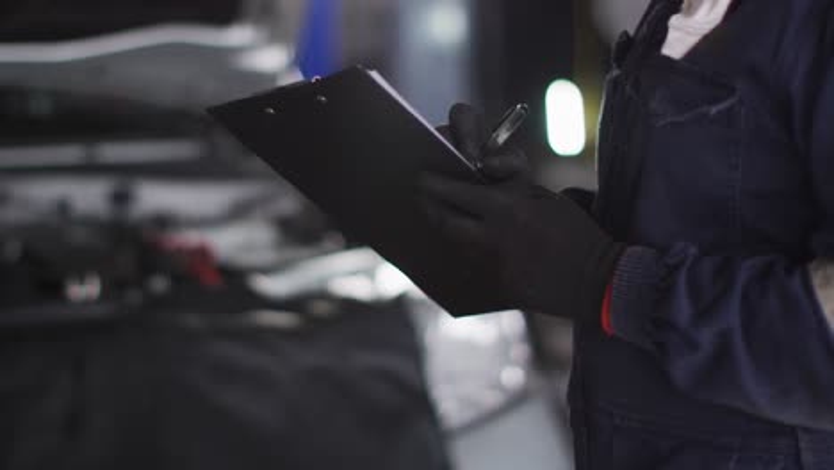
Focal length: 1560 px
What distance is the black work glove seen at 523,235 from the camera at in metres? Around 1.37 m.
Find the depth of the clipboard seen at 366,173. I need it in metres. Somewhere near 1.43 m.
